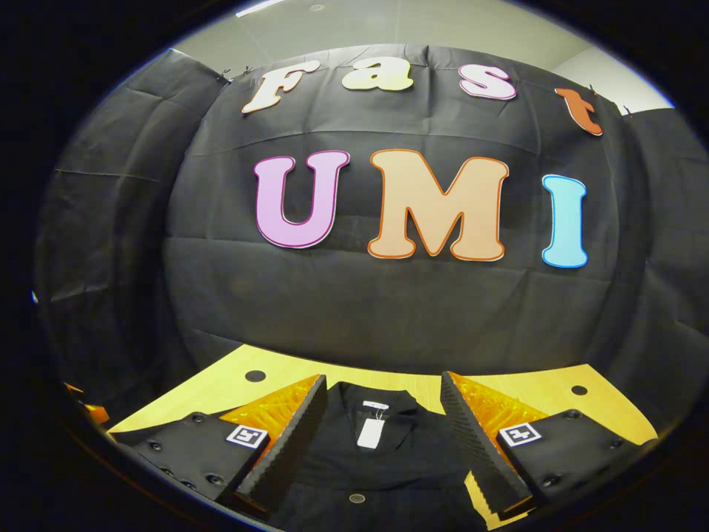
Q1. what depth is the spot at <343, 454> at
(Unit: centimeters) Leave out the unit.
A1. 29.1

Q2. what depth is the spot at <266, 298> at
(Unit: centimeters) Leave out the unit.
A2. 68.6

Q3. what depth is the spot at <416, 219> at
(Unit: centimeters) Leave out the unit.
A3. 58.5

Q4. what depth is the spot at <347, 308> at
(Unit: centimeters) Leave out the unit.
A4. 65.4

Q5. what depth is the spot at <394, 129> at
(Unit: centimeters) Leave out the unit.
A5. 56.7

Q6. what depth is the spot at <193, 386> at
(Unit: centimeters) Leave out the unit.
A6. 41.9

